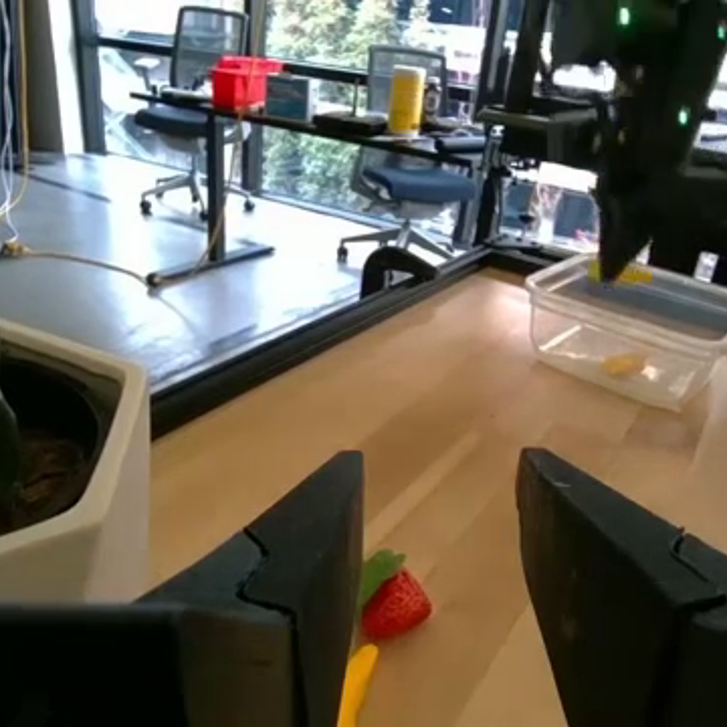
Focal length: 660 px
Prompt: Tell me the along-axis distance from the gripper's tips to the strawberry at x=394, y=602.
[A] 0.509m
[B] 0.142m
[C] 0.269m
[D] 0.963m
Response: [B]

